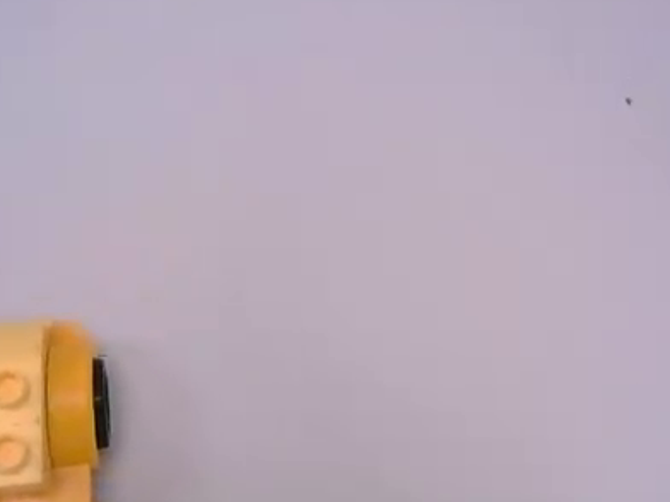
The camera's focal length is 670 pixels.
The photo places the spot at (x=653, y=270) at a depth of 11.5 inches.
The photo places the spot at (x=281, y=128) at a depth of 10.6 inches.
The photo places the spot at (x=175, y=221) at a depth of 9.5 inches.
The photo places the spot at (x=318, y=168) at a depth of 10.5 inches.
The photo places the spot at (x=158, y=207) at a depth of 9.5 inches.
